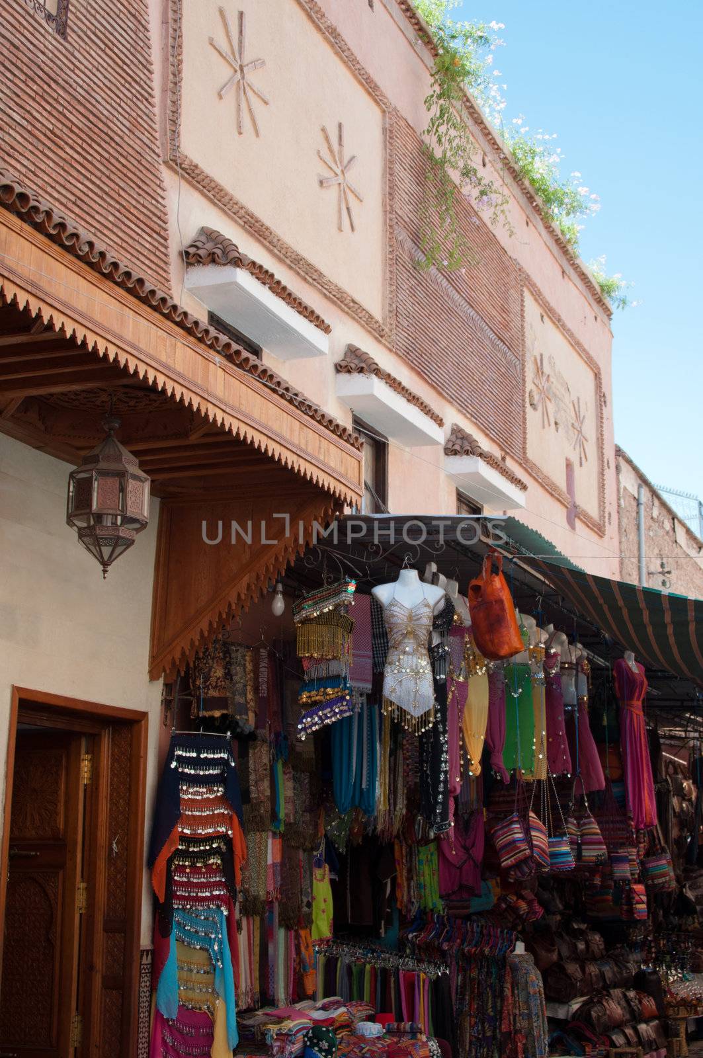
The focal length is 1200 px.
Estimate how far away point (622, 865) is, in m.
10.273
